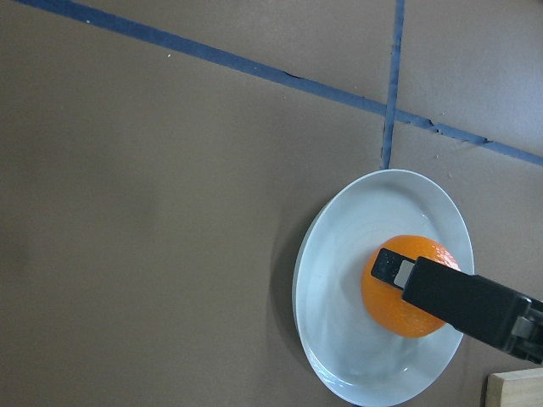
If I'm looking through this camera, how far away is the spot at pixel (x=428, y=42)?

35.9 centimetres

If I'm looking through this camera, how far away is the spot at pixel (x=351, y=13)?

31.8 centimetres

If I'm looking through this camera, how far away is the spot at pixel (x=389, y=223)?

33.5 centimetres

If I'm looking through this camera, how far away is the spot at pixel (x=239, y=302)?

27.6 centimetres

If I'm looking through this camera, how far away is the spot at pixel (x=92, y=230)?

23.2 centimetres

